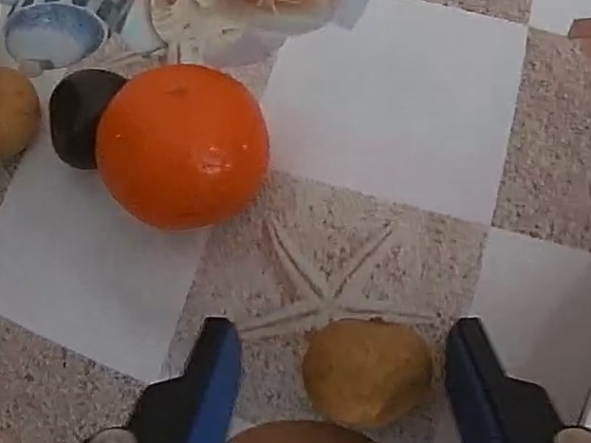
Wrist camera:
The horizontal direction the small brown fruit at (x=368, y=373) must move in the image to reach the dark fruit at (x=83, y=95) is left.
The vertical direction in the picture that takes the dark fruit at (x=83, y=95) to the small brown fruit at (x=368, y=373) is down.
